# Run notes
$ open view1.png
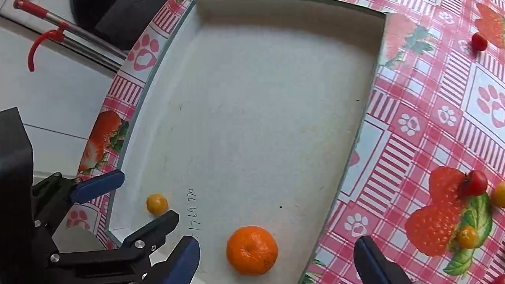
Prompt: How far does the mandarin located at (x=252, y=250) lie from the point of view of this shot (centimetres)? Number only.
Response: 18.6

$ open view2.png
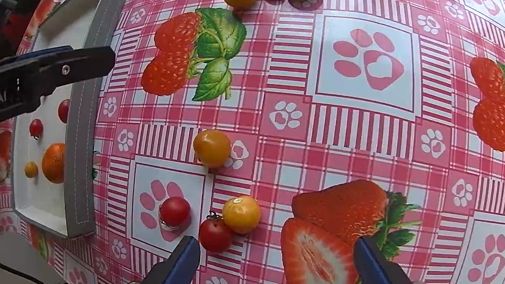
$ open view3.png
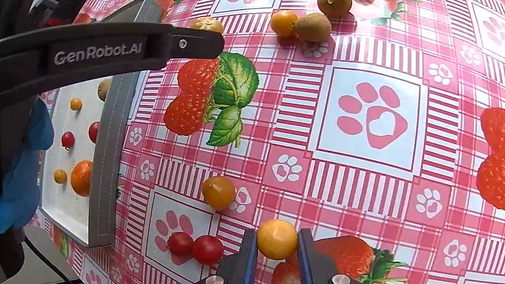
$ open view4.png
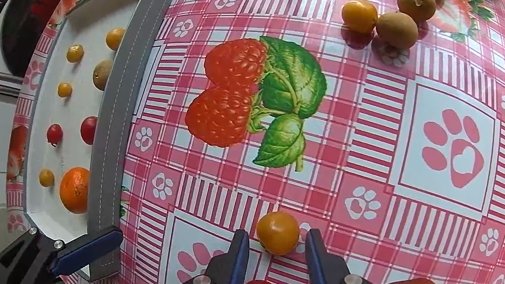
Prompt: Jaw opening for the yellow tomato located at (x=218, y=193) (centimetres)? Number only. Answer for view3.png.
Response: 2.2

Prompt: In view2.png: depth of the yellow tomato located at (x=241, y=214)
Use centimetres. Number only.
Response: 12.8

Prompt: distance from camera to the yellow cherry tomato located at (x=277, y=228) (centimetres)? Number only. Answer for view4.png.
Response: 11.3

